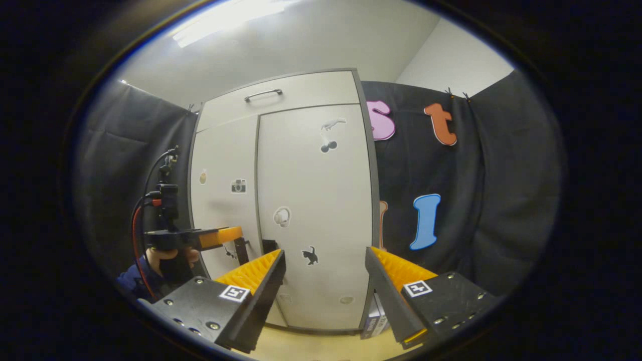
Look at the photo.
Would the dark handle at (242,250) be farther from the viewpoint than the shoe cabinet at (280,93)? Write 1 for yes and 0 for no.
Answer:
0
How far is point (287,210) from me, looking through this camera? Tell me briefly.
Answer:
32.6 centimeters.
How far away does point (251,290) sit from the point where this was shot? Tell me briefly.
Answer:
Roughly 7.2 centimeters.
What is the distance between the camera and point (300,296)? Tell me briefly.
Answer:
Its depth is about 31.2 centimeters.
